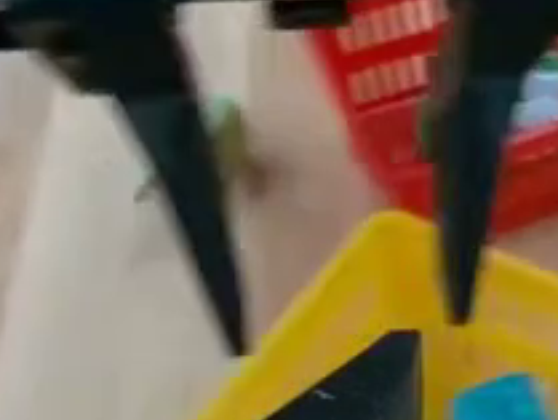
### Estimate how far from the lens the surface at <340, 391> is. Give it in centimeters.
8.7 cm.

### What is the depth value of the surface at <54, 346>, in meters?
0.332 m.

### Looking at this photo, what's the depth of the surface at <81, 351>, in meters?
0.327 m.

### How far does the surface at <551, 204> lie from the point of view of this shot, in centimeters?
31.5 cm.

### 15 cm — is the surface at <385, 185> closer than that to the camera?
No.

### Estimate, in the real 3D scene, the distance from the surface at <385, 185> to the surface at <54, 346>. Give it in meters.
0.134 m.

